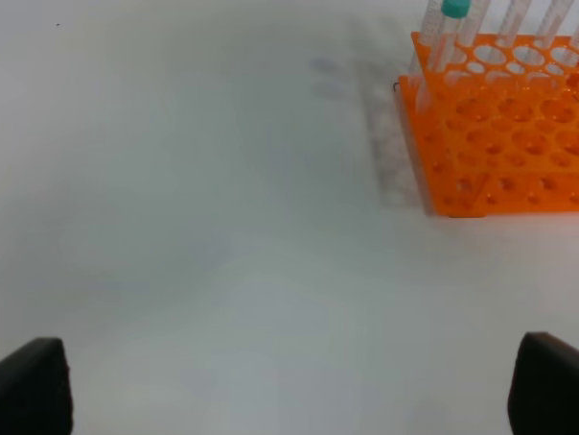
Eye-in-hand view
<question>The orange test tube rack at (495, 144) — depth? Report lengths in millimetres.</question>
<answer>About 427 millimeters</answer>
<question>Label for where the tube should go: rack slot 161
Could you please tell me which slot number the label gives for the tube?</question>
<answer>The label gives slot 161.</answer>
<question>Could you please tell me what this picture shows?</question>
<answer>An orange rack holding clear tubes stands on a pale, smooth surface, with two black gripper fingertips visible at the bottom corners.</answer>
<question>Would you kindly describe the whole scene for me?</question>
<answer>A pale grey, slightly reflective surface fills most of the view and is largely empty. At the upper right is an orange rack with rows of round holes and several clear tubes, one of which has a green cap. The dark tips of a gripper show at the lower left and lower right corners.</answer>
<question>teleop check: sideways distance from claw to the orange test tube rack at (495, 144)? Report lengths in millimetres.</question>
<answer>Right: 157 millimeters</answer>
